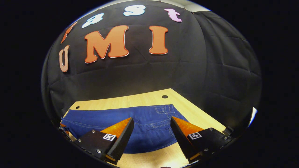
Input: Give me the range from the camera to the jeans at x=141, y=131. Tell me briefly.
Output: 10.5 in from the camera.
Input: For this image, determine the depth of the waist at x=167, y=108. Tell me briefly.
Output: 16.4 in.
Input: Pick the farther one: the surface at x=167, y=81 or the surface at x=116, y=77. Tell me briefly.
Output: Farther: the surface at x=167, y=81
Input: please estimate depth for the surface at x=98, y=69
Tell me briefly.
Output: Close to 16.8 in.
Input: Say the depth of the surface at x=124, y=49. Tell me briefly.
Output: Maybe 15.9 in.
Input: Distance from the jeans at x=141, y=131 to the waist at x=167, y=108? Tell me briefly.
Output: About 8.6 in, straight-line.
